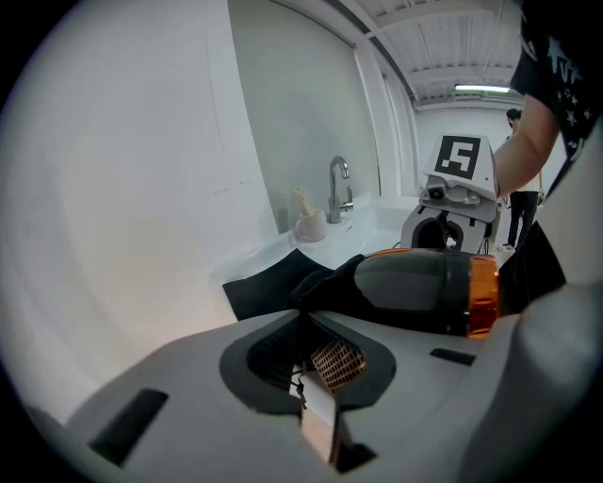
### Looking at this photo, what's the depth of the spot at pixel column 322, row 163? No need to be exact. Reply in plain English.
The spot at pixel column 322, row 163 appears at a camera distance of 749 mm.

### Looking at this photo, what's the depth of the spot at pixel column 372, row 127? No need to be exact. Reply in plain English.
The spot at pixel column 372, row 127 appears at a camera distance of 1218 mm.

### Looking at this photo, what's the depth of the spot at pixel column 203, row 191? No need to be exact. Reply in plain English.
The spot at pixel column 203, row 191 appears at a camera distance of 293 mm.

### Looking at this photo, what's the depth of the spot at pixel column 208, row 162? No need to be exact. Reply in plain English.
The spot at pixel column 208, row 162 appears at a camera distance of 286 mm.

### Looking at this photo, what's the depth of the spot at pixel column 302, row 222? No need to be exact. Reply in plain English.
The spot at pixel column 302, row 222 appears at a camera distance of 442 mm.

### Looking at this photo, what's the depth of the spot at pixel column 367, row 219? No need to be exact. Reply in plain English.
The spot at pixel column 367, row 219 appears at a camera distance of 673 mm.

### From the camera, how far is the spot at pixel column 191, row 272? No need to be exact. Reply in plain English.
The spot at pixel column 191, row 272 appears at a camera distance of 298 mm.

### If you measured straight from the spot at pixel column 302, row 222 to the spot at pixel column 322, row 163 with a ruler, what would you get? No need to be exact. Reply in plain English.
Measured in 3D, the distance from the spot at pixel column 302, row 222 to the spot at pixel column 322, row 163 is 502 mm.

